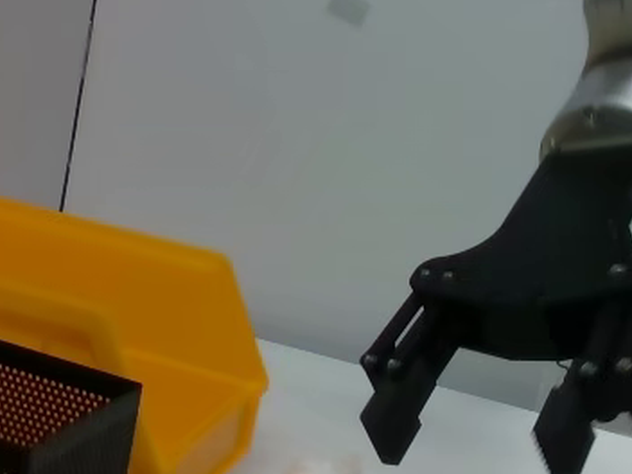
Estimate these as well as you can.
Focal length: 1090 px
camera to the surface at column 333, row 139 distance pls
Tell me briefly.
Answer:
The estimated depth of the surface at column 333, row 139 from the camera is 83.0 centimetres.
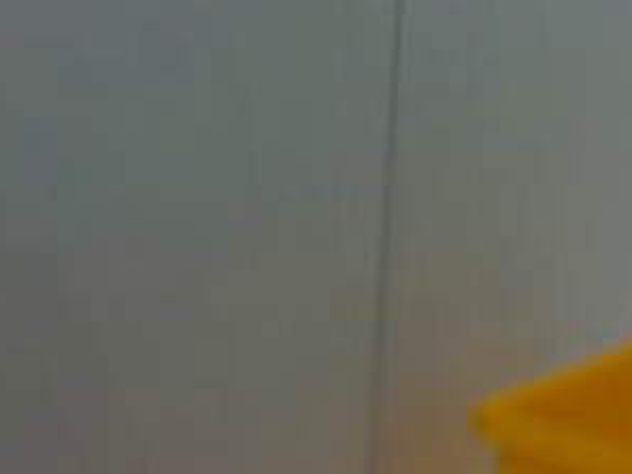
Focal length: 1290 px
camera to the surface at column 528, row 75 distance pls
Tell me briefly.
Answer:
The estimated depth of the surface at column 528, row 75 from the camera is 51.8 centimetres.
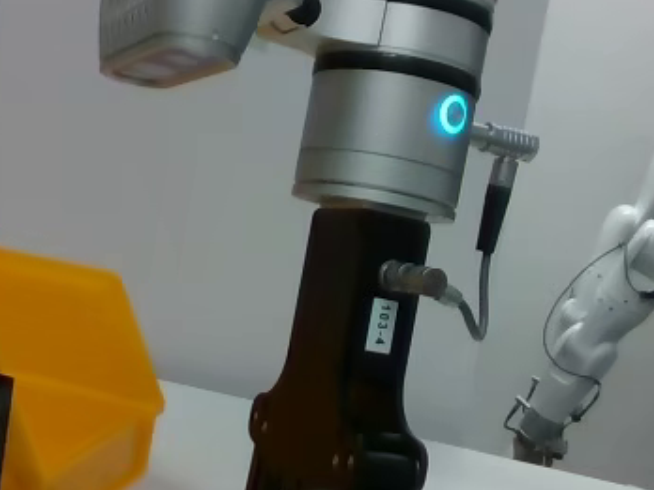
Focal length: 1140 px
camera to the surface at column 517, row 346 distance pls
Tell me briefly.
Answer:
The estimated depth of the surface at column 517, row 346 from the camera is 251.3 centimetres.
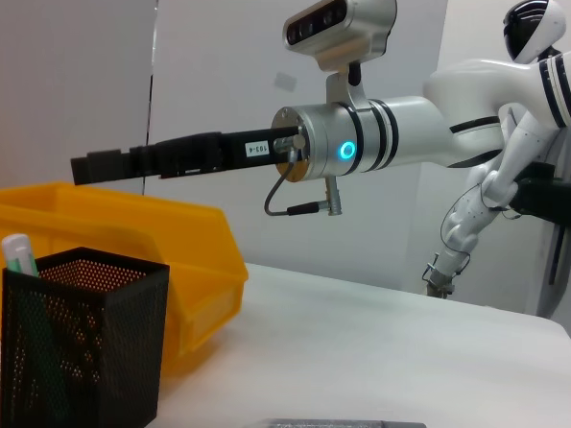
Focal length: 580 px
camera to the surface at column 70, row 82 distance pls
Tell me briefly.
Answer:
The estimated depth of the surface at column 70, row 82 from the camera is 84.9 centimetres.
